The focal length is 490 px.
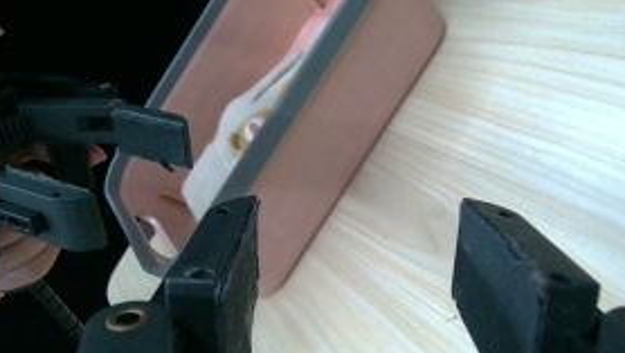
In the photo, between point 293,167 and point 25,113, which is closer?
point 25,113

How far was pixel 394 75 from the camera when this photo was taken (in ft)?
1.080

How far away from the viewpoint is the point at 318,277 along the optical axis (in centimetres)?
32.9

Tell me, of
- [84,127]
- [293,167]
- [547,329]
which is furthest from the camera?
[293,167]

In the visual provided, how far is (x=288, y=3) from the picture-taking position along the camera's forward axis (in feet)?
1.503

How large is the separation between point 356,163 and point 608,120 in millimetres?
153

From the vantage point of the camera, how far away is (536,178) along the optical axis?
0.255 metres

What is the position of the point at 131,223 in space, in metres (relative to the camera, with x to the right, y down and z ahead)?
(-0.140, 0.037, 0.376)

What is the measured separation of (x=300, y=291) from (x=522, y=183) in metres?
0.161

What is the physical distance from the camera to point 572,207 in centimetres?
23.5

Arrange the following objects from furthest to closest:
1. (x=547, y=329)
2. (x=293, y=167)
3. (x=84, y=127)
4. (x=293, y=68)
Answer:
(x=293, y=68)
(x=293, y=167)
(x=84, y=127)
(x=547, y=329)

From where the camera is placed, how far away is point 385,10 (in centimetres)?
30.4

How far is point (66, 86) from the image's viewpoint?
9.62 inches

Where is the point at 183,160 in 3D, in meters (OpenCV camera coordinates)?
(-0.060, -0.007, 0.228)

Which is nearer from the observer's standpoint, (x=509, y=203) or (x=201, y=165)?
(x=509, y=203)

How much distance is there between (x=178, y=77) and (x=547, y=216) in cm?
32.2

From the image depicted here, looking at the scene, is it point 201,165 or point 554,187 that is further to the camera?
point 201,165

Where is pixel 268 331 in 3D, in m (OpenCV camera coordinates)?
(-0.031, 0.109, 0.338)

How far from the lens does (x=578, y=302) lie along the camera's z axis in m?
0.062

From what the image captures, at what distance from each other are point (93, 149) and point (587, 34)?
0.272m

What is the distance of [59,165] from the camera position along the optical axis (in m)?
0.246

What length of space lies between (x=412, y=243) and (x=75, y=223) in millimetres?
187

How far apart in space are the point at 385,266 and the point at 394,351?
0.168 ft
